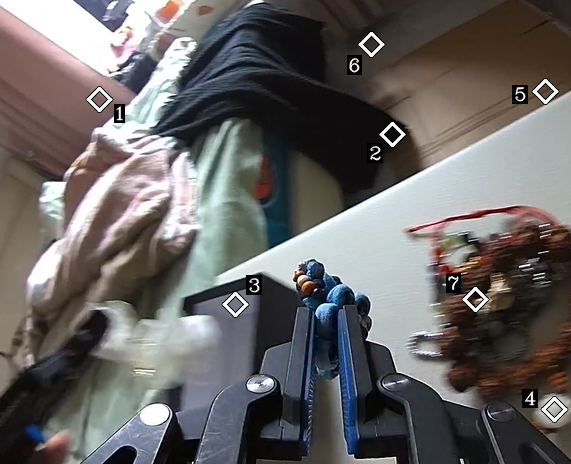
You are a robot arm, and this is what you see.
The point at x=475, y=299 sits 15.1cm from the camera.
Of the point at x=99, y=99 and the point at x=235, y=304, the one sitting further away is the point at x=99, y=99.
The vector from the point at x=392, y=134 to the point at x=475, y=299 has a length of 79.7cm.
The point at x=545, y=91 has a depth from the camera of 60.1cm.
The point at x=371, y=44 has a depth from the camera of 123.8cm.
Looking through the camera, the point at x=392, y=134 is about 86.5cm away.
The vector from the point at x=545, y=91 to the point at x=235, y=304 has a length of 85.0cm.
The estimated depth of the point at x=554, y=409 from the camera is 10.1cm.
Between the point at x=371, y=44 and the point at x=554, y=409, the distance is 144.5cm.
